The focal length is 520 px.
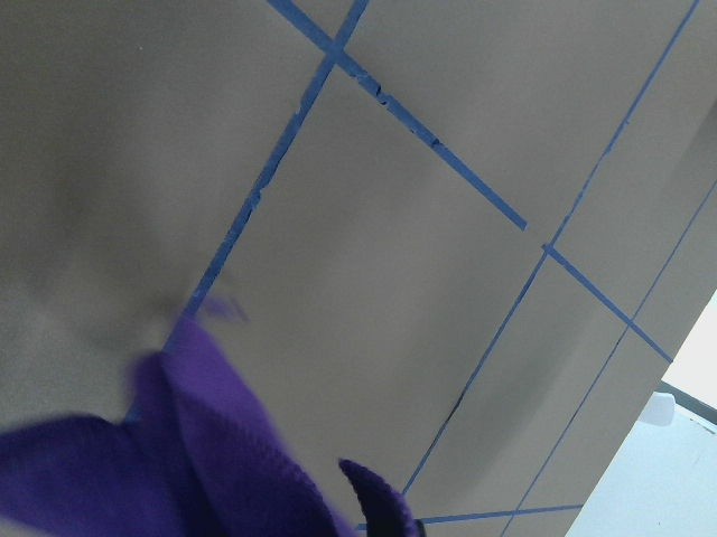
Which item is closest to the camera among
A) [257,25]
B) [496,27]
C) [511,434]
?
[257,25]

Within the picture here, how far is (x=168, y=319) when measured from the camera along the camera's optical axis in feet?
1.14

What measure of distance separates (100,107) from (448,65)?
0.26 metres

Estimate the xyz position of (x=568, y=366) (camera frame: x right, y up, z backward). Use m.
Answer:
(0.334, -0.151, -0.830)

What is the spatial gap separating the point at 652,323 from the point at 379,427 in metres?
0.72

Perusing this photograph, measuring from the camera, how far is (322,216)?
0.40 m

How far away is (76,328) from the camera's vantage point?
0.31 metres

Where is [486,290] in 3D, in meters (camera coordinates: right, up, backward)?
(0.143, -0.021, -0.585)

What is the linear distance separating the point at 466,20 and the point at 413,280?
0.23 m

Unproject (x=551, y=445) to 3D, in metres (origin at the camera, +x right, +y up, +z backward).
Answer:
(0.345, -0.313, -0.933)

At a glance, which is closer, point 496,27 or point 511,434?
point 496,27

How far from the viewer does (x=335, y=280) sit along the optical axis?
16.93 inches

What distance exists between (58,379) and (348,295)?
0.22 metres

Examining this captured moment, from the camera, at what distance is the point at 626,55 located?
57.3cm

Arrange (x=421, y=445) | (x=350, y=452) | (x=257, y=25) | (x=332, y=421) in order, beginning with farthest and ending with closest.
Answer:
(x=421, y=445)
(x=350, y=452)
(x=332, y=421)
(x=257, y=25)

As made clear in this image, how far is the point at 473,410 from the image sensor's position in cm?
68.1

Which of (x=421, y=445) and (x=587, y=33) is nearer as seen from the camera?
(x=587, y=33)

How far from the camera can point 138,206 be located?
12.01 inches

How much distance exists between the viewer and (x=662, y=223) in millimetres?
842

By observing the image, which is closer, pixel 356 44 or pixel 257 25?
pixel 257 25

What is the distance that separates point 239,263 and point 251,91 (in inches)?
4.55

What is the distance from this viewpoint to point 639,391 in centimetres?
115.9

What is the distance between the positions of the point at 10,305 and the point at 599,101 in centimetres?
58.1
